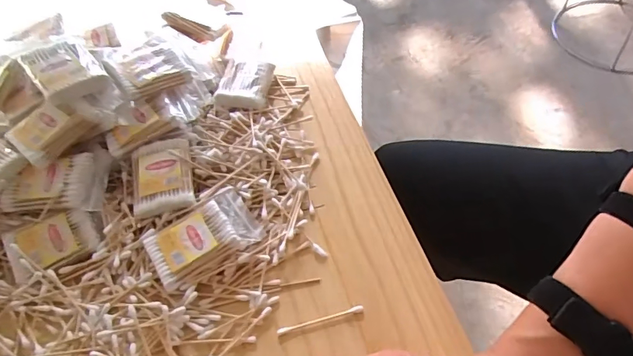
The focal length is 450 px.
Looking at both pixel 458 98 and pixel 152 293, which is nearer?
pixel 152 293

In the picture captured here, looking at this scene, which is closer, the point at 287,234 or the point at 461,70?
the point at 287,234

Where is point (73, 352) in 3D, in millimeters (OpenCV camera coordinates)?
(-189, 136, 353)

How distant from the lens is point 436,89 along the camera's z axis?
3.929 feet

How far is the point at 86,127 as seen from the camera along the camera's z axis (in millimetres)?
420

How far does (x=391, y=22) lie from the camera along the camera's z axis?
1.384m

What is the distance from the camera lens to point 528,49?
49.33 inches

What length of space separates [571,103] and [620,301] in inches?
39.54

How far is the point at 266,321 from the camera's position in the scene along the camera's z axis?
1.211 ft

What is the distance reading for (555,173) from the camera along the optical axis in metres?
0.449

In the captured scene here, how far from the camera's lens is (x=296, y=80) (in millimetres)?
529

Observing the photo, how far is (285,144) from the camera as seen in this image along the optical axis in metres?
0.468

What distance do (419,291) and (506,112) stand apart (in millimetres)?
882

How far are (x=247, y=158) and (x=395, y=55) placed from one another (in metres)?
0.926

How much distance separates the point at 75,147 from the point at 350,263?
285mm

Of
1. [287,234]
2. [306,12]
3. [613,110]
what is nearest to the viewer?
[287,234]

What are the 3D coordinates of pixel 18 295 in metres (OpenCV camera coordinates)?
(-0.251, 0.099, 0.381)

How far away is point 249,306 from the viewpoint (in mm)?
378

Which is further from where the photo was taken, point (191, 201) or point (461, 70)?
point (461, 70)

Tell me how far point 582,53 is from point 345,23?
0.880 m

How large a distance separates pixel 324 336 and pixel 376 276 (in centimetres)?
6.7

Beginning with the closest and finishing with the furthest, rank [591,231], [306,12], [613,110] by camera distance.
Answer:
[591,231]
[306,12]
[613,110]

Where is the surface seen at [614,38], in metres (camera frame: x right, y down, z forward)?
(0.814, -0.382, 1.238)
